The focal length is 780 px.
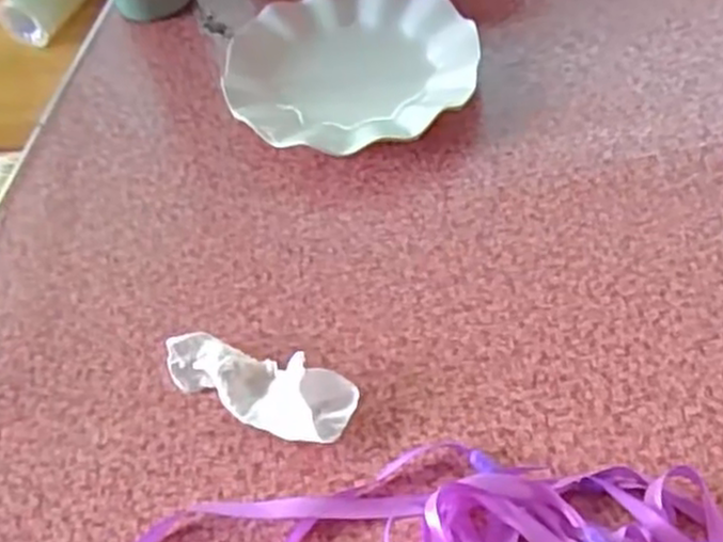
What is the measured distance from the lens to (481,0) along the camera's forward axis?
61.3cm

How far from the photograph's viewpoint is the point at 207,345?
43.4 centimetres

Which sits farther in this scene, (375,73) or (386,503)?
(375,73)

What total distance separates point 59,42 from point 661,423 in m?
0.579

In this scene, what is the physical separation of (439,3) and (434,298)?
0.837ft

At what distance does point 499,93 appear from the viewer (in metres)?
0.549

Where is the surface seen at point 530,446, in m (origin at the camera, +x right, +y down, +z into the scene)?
(0.086, 0.089, 0.394)

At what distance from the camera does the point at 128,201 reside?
0.531m

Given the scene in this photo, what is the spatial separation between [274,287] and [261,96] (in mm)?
157

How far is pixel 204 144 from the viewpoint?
21.89 inches

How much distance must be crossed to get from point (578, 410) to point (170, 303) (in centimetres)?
24.5

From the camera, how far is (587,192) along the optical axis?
0.486 m

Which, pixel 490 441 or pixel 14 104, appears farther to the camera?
pixel 14 104

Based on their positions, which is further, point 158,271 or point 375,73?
point 375,73

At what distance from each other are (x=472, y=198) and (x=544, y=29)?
18.3 cm

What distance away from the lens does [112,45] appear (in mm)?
641

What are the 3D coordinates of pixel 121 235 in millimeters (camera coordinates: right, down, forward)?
(-154, -24, 512)

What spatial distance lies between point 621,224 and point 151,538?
12.39 inches

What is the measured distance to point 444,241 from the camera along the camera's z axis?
47.8cm

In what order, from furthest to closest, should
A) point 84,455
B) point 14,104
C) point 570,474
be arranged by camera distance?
point 14,104, point 84,455, point 570,474

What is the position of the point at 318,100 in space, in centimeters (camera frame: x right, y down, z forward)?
(-3.0, -12.2, 55.3)

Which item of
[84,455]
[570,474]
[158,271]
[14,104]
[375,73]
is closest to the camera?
[570,474]

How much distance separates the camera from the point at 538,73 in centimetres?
55.6
